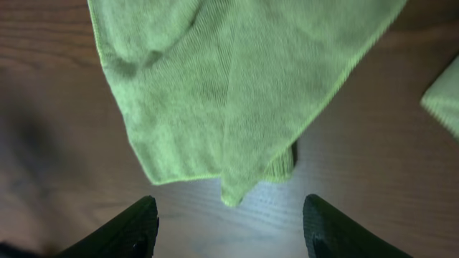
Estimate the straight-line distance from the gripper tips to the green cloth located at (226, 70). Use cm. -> 13.4
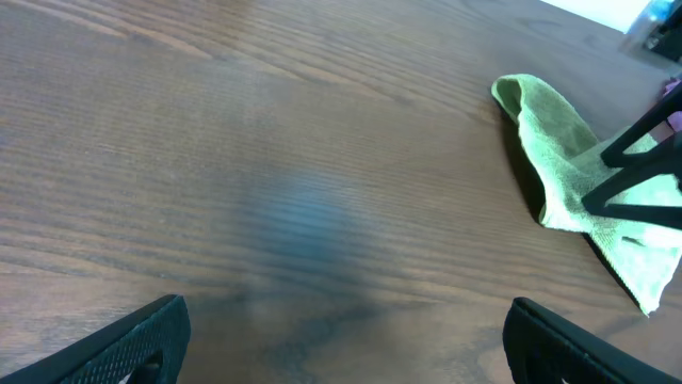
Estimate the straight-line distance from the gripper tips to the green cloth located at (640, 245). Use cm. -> 35.6
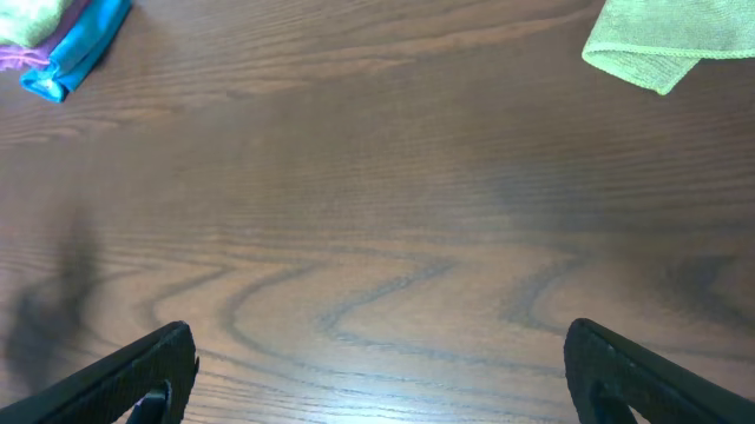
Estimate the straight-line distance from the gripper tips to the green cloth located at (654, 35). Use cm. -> 29.9
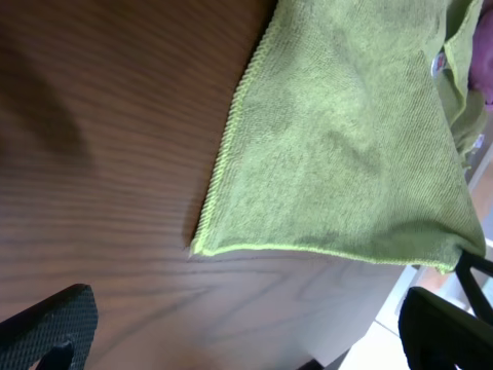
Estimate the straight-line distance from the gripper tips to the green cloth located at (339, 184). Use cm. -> 18.2
